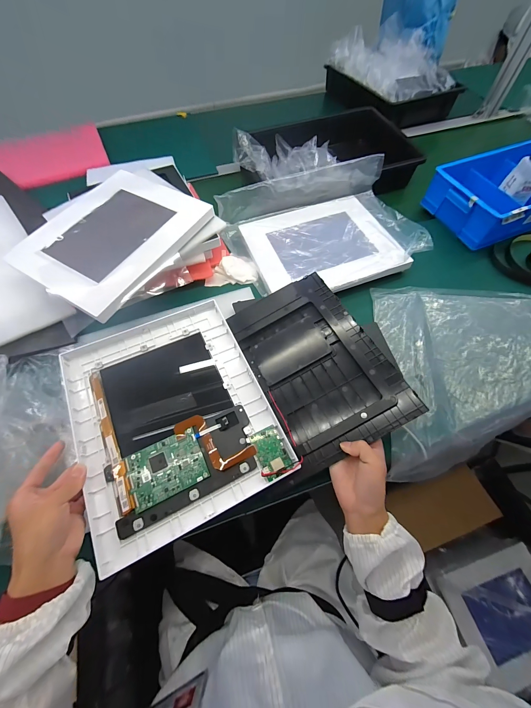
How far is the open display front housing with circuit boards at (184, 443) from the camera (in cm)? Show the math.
Edges: (95, 560), (296, 455)
Physical size ~ 33.1 cm
Apparent size = sqrt((296 - 95)**2 + (560 - 455)**2) = 227 px
Focal length ~ 260 px
Distance from the camera = focal length * physical size / apparent size = 260 * 33.1 / 227 = 37.9 cm
